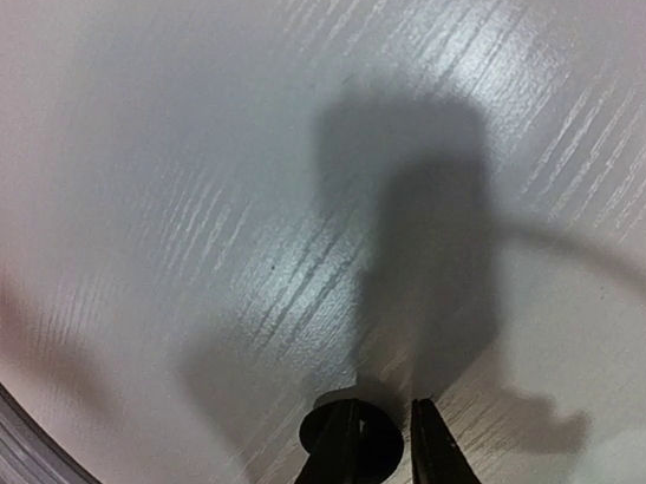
- how far to strafe and how far to raise or lower to aim at the small glossy black earbud at <380, 460>
In cm, please.
= left 0.1, then down 1.4
- Looking at this photo, what's the depth of the small glossy black earbud at <380, 460>, in cm? Digits only.
= 9.4
